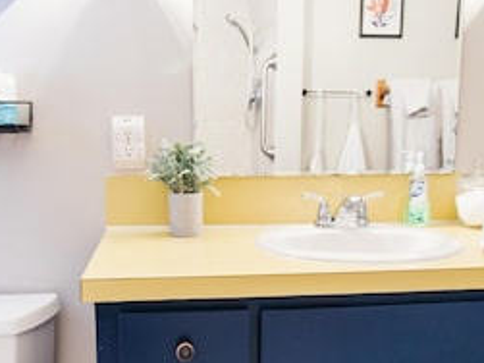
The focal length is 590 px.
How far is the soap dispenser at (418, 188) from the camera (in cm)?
154.2
